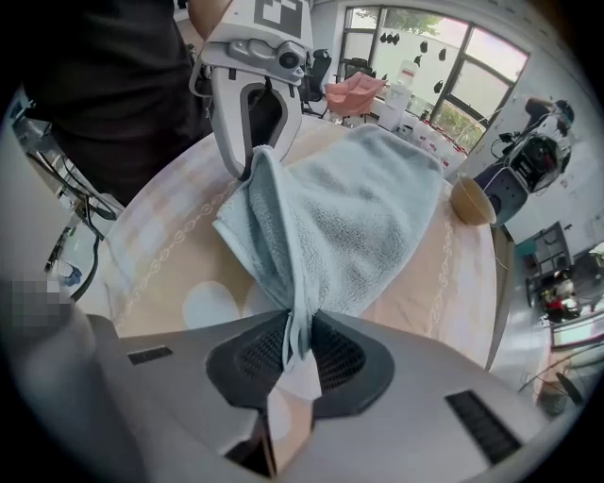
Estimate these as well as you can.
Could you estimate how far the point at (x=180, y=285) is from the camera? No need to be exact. 12 cm
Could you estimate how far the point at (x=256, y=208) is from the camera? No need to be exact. 11 cm
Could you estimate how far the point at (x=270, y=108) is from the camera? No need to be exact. 11 cm
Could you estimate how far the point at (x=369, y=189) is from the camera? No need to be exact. 16 cm
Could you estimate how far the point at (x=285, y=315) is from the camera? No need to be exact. 9 cm
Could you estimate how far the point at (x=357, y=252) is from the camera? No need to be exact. 14 cm
